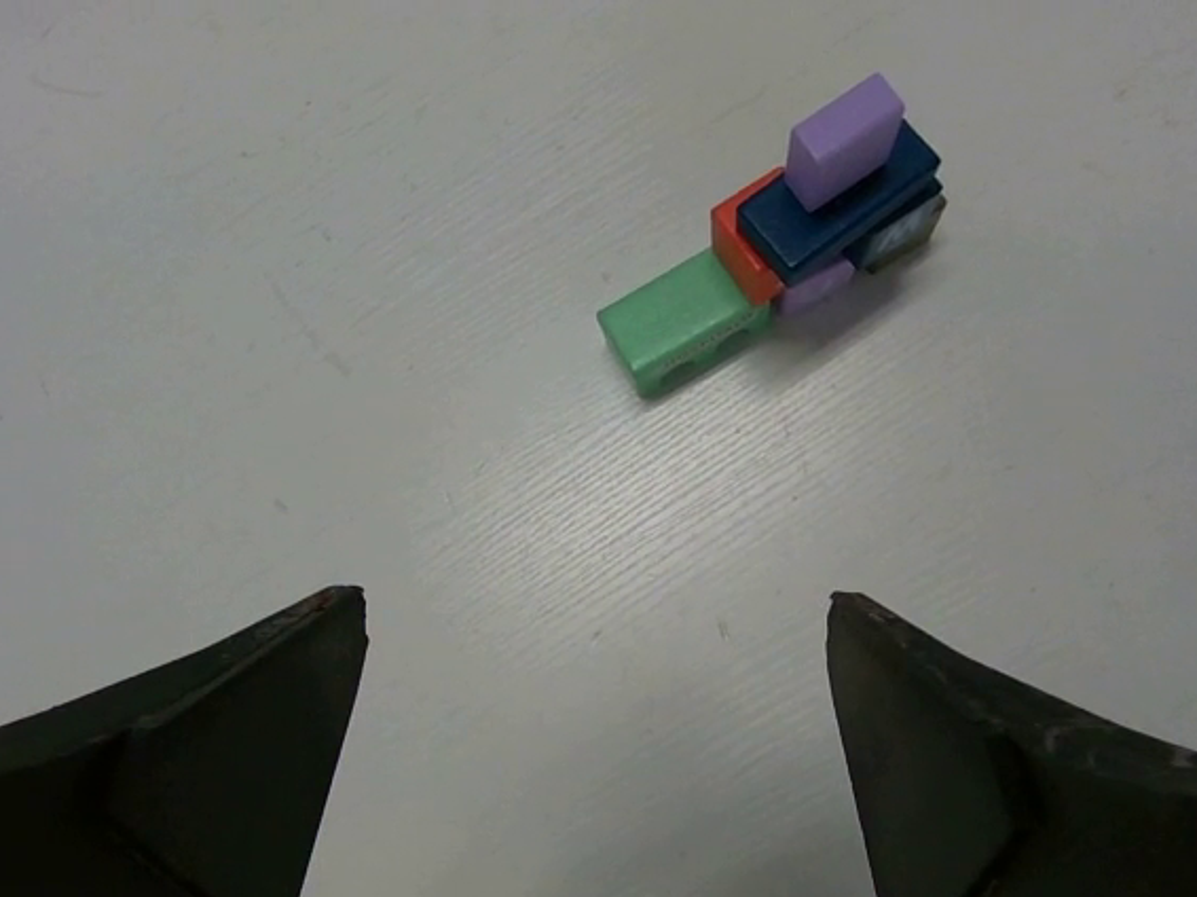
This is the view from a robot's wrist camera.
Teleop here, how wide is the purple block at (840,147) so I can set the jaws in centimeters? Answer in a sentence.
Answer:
The purple block at (840,147) is approximately 3.8 cm in width.
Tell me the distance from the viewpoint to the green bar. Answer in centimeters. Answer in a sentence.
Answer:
The green bar sits 31.0 cm from the camera.
